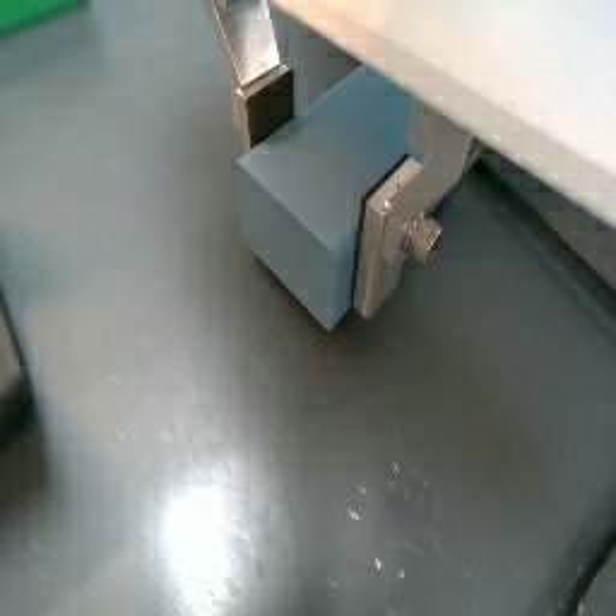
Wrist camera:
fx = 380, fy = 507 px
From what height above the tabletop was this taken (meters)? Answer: 0.131m
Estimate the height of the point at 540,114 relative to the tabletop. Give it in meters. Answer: 0.093m
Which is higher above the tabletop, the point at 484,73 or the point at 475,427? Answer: the point at 484,73
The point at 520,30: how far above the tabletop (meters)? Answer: 0.098m
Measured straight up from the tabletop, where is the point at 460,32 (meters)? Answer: 0.095m
